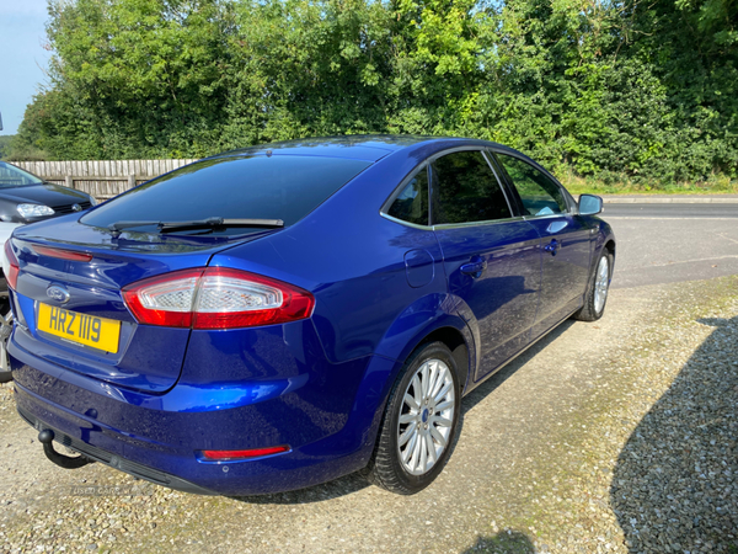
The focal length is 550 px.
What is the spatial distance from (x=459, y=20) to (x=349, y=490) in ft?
60.7

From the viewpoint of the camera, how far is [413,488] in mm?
2543

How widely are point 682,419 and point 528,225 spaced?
148cm

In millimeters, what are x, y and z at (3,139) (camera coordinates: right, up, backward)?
(-27609, 10348, -41375)

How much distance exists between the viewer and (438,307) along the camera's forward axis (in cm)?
250

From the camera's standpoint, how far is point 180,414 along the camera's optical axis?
1.87 metres

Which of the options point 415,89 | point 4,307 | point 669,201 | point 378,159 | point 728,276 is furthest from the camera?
point 415,89

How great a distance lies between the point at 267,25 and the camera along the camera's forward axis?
20750 millimetres

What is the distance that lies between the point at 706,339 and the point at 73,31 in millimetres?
32461

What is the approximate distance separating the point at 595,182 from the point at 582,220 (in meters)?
15.7

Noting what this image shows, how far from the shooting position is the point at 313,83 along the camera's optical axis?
21641mm

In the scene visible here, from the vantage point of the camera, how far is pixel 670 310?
5520mm

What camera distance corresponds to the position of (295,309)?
1.89m

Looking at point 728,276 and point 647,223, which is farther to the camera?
point 647,223

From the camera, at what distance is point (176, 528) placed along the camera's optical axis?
2.36m

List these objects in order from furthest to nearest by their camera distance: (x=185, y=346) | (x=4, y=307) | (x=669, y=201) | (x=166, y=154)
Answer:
(x=166, y=154) > (x=669, y=201) > (x=4, y=307) > (x=185, y=346)

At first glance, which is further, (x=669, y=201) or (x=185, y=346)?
(x=669, y=201)

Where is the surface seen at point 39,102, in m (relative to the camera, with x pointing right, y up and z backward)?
(-19.08, 10.09, -31.80)

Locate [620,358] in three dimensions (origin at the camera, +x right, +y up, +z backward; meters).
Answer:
(1.97, -0.64, -4.30)

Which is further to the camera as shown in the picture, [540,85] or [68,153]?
[68,153]

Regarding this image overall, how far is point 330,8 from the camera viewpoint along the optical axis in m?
19.3

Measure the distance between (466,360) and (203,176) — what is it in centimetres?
167

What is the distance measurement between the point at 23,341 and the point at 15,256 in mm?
375
